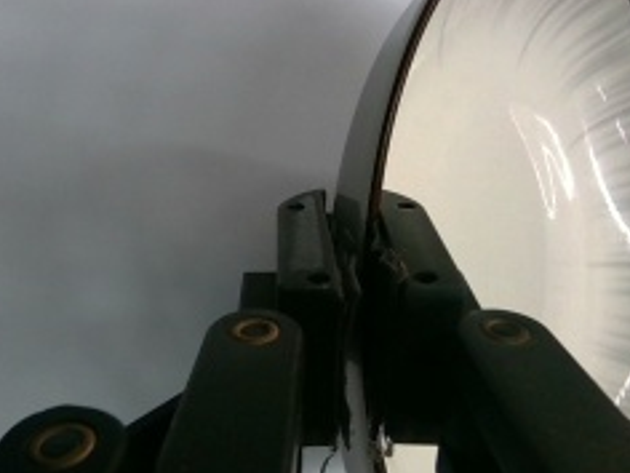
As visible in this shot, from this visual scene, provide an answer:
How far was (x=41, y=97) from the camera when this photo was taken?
0.545 ft

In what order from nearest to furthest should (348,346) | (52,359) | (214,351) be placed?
(214,351) < (348,346) < (52,359)

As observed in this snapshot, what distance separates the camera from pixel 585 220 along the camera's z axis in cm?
20.7

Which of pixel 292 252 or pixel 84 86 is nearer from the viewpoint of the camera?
pixel 292 252

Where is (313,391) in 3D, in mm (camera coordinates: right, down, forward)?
(0, 22, 83)

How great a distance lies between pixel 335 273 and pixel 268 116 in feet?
0.452

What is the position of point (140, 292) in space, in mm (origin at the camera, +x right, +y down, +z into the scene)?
(-54, 17, 176)

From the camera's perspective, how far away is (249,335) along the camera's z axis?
72 millimetres

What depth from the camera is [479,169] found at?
188mm

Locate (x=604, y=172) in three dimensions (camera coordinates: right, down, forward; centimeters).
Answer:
(10.2, -2.3, 20.6)

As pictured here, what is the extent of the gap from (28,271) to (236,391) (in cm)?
12.1

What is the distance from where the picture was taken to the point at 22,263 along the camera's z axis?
158mm

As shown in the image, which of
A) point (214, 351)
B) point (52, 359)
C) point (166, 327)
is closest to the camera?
point (214, 351)

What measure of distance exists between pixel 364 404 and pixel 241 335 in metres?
0.027

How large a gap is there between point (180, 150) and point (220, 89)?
2.8 cm

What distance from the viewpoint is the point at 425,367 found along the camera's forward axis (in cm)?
8.0

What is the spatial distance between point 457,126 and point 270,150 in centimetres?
6.8

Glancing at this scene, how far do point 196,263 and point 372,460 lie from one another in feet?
0.376

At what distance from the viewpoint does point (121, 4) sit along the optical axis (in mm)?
184

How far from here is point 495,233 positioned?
195 millimetres

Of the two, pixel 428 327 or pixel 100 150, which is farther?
pixel 100 150

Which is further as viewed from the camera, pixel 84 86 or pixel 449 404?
pixel 84 86

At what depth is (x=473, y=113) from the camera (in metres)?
0.183
